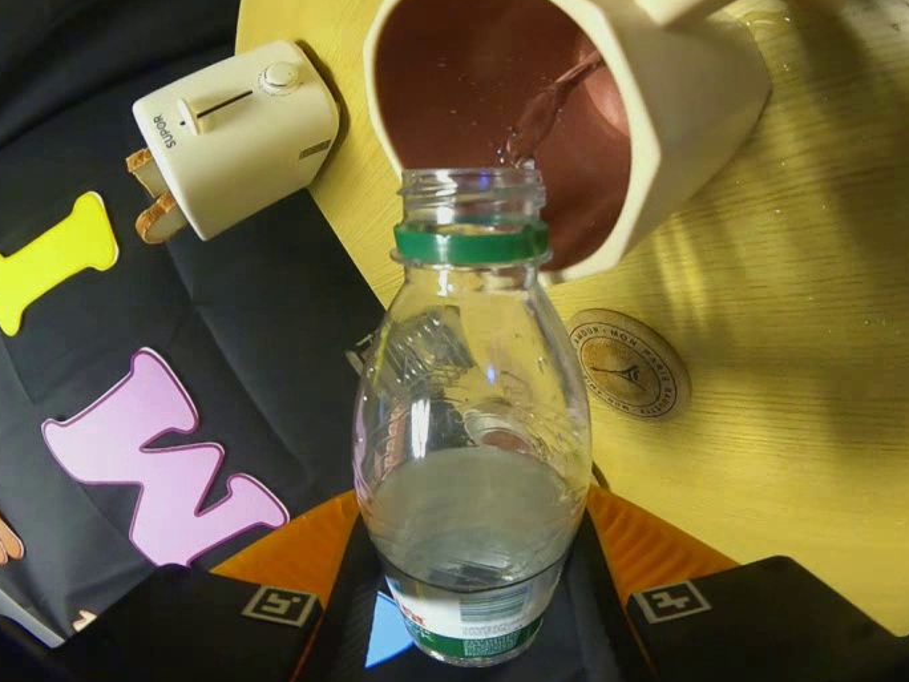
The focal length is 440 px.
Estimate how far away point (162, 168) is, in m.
0.267
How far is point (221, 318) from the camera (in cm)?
55.8
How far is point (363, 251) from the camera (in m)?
0.544
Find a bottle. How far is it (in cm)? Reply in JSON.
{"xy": [472, 439], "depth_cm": 8.7}
